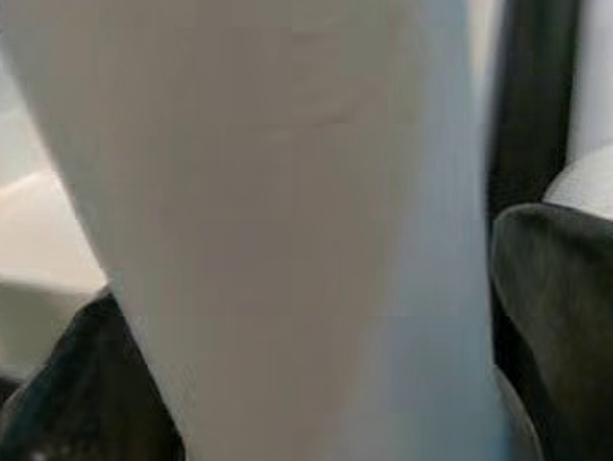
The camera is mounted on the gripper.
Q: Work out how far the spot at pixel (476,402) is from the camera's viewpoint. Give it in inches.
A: 2.8 inches.
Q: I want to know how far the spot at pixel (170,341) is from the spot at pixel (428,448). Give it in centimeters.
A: 3.0 centimeters.
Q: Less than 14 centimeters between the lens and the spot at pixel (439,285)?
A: Yes.
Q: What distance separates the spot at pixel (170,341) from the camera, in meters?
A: 0.062 meters.
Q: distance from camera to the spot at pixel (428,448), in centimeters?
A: 6.8 centimeters.
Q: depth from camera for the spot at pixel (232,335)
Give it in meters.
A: 0.059 meters.
